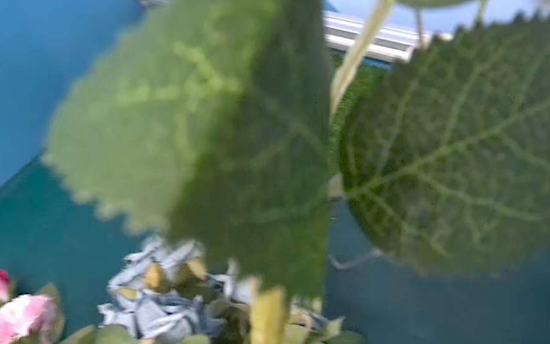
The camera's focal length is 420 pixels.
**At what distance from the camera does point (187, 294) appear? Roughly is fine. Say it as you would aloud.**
Three hundred fifty-eight millimetres

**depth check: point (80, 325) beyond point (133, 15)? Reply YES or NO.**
NO

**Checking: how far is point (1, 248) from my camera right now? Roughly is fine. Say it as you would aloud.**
Five hundred forty-two millimetres

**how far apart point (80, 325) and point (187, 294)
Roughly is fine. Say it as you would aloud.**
One hundred seventy-five millimetres

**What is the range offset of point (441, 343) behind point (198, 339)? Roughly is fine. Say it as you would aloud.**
One hundred two millimetres

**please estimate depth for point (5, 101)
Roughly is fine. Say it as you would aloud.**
Six hundred thirty-two millimetres

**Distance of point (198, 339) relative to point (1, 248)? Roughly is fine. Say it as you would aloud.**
Four hundred sixteen millimetres

